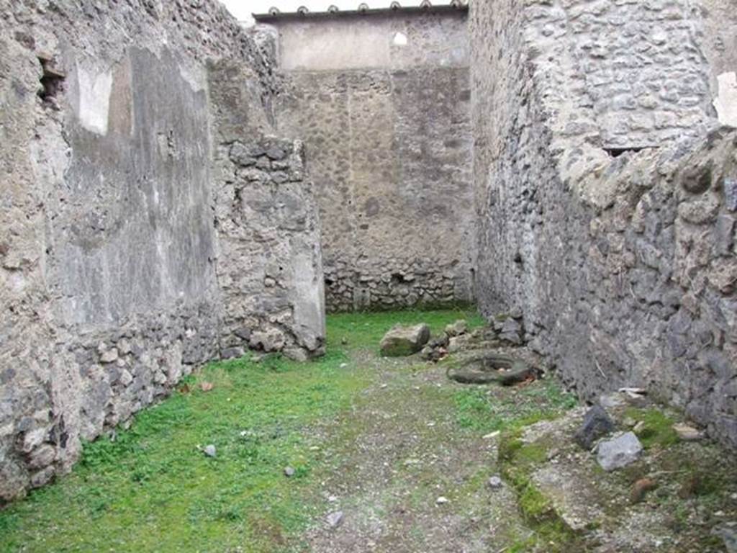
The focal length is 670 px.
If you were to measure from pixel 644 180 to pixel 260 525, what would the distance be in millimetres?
2520

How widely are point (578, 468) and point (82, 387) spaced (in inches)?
119

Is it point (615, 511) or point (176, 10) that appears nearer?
point (615, 511)

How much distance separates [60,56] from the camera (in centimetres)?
410

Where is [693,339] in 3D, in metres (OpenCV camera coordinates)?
(1.41, 0.27, 2.92)

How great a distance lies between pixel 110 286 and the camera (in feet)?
15.2

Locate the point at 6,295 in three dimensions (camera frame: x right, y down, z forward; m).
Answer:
(-1.86, 0.10, 3.46)

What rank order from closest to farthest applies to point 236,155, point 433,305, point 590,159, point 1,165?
point 1,165 < point 590,159 < point 236,155 < point 433,305

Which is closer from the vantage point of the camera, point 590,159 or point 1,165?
point 1,165

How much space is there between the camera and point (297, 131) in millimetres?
11688

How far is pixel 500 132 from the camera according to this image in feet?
25.9

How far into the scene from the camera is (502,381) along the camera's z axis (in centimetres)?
550

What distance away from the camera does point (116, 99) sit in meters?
4.84

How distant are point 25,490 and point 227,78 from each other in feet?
15.2

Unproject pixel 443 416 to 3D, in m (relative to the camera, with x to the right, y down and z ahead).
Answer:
(0.53, 0.99, 4.75)

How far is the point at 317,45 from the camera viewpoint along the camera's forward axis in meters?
11.7

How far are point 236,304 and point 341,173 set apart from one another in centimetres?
522

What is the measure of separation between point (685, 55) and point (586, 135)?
154 centimetres

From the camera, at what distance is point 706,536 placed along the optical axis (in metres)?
2.09

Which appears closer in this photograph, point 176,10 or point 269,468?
point 269,468

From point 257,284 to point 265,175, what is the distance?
3.73 ft

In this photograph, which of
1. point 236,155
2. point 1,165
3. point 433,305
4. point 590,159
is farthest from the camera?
point 433,305

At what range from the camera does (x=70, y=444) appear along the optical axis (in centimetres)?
395
